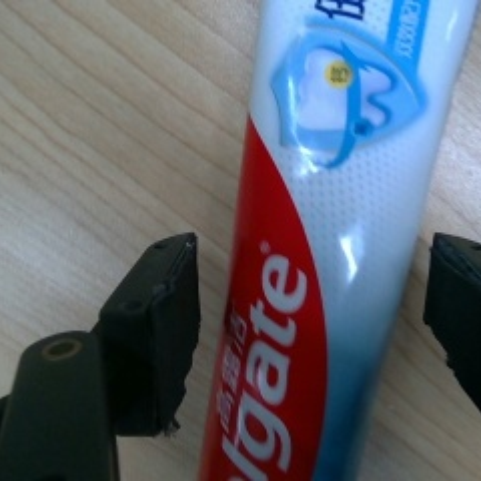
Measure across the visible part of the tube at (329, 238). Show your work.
Actual size: about 3.7 cm
Edges: (238, 226), (413, 250)
Apparent size = sqrt((413 - 238)^2 + (250 - 226)^2) = 177 px
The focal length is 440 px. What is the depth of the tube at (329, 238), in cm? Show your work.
Distance = focal length * actual size / apparent size = 440 * 3.7 / 177 = 9.2 cm
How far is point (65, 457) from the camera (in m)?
0.05
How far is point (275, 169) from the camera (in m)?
0.09
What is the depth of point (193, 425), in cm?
13.0
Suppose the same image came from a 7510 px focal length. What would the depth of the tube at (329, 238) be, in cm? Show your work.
Distance = focal length * actual size / apparent size = 7510 * 3.7 / 177 = 157.0 cm
